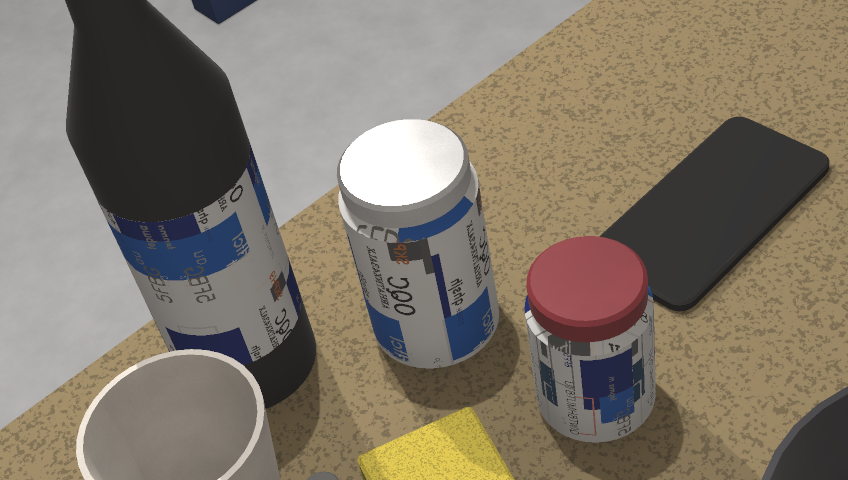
Input: So how far is the phone at (716, 208) from the jar at (419, 242)?
Output: Looks like 206mm.
Input: i need the depth for the jar at (419, 242)
Output: The depth is 598mm.
Input: How far does the camera sit from the phone at (716, 208)?
Output: Depth: 714mm.
Input: Give the depth of the point at (386, 277) relative to the camera.
Output: That's 620mm.
Input: Camera-wise, the point at (256, 6) or the point at (101, 174), which is closer?
Output: That would be the point at (101, 174).
Input: In this picture, how far from the camera is the point at (720, 179)?
Output: That's 729mm.
Input: How far back from the lens is the point at (137, 322)?
Output: Approximately 1667mm.
Input: Say how far the point at (101, 174) is from the point at (163, 330).
Output: It's about 116mm.
